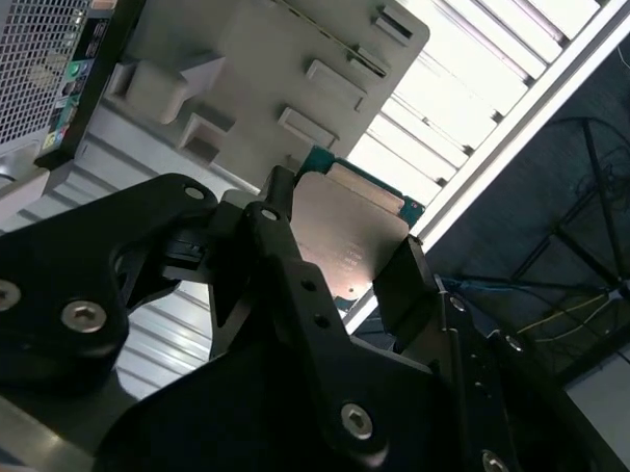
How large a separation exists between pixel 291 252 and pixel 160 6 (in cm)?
34.0

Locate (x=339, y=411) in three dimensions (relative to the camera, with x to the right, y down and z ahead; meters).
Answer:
(0.004, 0.026, 0.061)

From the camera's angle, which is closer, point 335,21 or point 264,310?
point 264,310

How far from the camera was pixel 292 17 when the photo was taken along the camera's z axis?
34.7cm

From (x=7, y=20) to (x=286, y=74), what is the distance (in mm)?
203

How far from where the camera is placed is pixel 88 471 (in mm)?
53

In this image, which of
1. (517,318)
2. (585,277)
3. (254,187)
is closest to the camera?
(254,187)

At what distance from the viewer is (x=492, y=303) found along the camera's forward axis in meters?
1.460

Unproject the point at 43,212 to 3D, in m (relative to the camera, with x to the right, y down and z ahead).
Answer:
(-0.293, -0.025, 0.439)

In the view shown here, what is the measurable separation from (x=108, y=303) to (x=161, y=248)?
0.034 meters

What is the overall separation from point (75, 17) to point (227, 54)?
117 millimetres

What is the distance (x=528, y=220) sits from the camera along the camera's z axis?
133.8cm

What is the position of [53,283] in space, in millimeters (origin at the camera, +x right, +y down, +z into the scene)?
(-41, 7, 64)

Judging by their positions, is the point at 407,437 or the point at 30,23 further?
the point at 30,23

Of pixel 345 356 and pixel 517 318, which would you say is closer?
pixel 345 356

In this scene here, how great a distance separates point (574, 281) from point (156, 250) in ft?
5.336

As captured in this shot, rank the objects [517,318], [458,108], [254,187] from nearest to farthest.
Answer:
[458,108] → [254,187] → [517,318]

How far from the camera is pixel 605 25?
0.354 m

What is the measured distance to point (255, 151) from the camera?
0.400 m

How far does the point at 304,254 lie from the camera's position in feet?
0.474

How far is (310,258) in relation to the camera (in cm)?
14.5

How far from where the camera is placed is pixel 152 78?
240 mm

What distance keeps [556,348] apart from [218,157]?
1.645 metres
